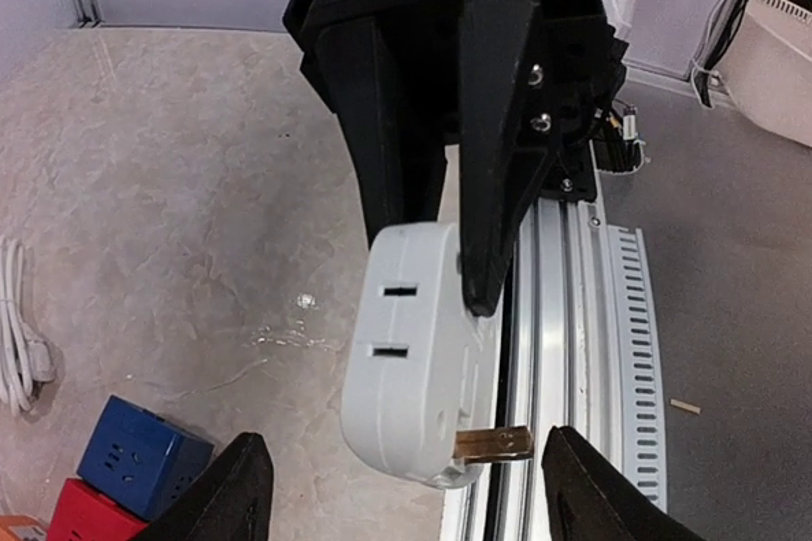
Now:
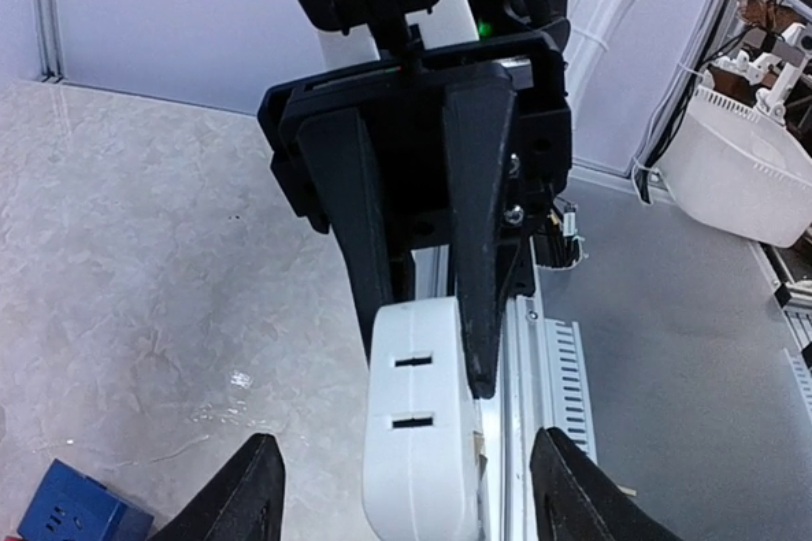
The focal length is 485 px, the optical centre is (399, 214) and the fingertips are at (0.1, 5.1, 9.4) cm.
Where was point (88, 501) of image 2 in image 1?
[145, 436]
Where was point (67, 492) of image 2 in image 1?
[124, 428]
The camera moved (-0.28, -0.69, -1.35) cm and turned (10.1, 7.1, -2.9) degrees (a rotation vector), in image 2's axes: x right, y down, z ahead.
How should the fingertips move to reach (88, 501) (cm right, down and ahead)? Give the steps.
Same point in image 1: (145, 436)
Lens distortion: too large to triangulate
Estimated depth ≈ 20.3 cm
Right of the camera ≈ -17.9 cm
Down from the camera ≈ 16.5 cm
Offset = (right, down, depth) − fingertips = (-17.9, 16.5, 20.3) − (0.1, 5.1, 9.4) = (-18.0, 11.4, 10.9) cm
Between the fingers? no
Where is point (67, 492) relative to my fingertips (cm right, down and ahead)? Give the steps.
Same point in image 1: (124, 428)
Lens distortion: too large to triangulate
Estimated depth ≈ 20.3 cm
Right of the camera ≈ -19.4 cm
Down from the camera ≈ 16.2 cm
Offset = (right, down, depth) − fingertips = (-19.4, 16.2, 20.3) − (0.1, 5.1, 9.4) = (-19.5, 11.1, 10.9) cm
Between the fingers? no
